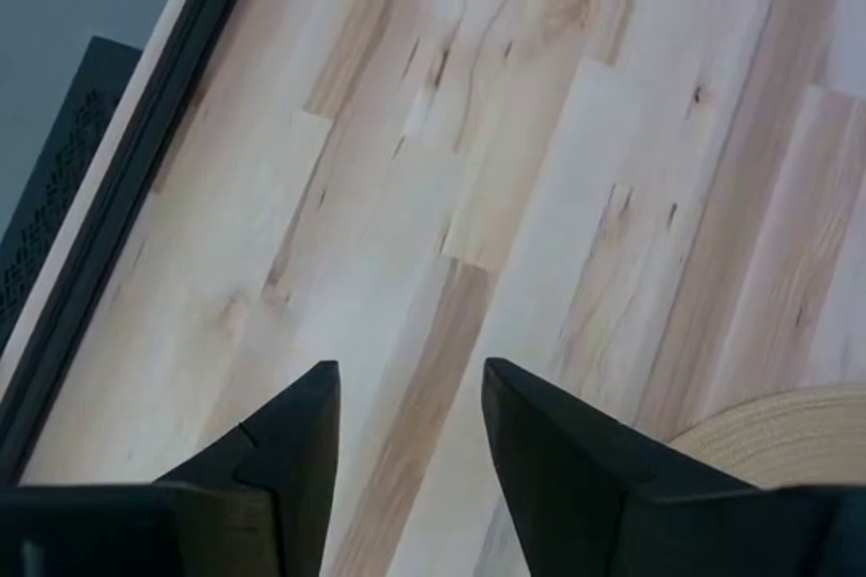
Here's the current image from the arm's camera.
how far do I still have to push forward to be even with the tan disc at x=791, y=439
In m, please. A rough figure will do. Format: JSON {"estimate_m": 0.14}
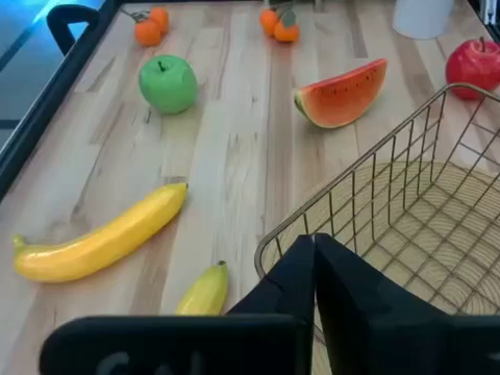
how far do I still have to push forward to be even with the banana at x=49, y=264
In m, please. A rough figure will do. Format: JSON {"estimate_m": 0.19}
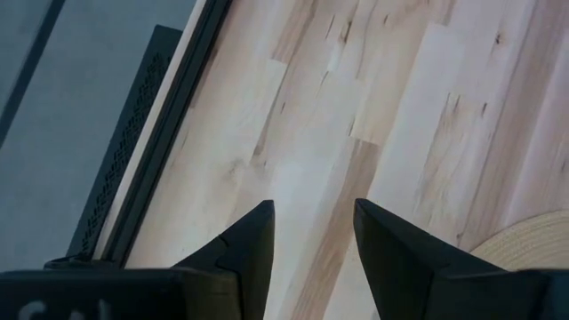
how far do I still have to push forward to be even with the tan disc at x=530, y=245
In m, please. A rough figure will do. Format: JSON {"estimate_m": 0.13}
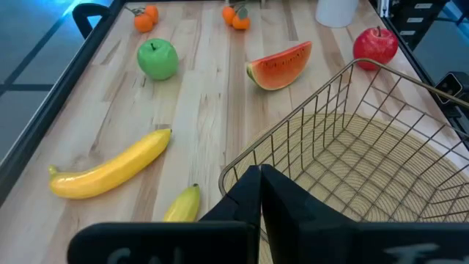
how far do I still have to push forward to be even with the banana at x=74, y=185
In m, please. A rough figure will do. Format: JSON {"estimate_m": 0.19}
